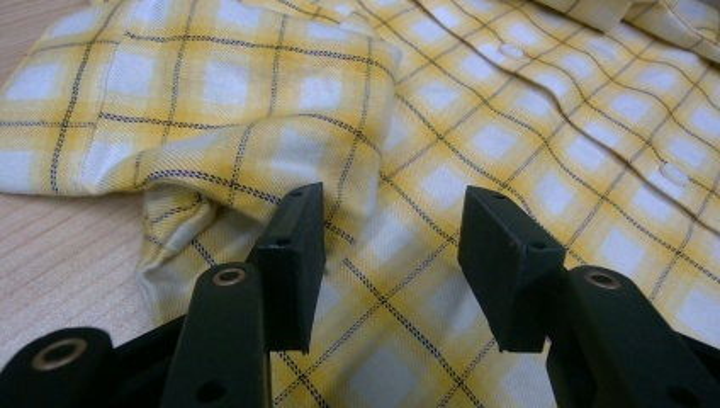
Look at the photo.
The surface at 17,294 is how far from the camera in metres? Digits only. 0.095
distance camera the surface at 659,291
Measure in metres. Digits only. 0.120
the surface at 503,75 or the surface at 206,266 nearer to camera surface at 206,266
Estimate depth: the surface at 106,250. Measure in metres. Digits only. 0.103
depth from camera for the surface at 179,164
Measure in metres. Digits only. 0.096
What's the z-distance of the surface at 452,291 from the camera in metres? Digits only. 0.110
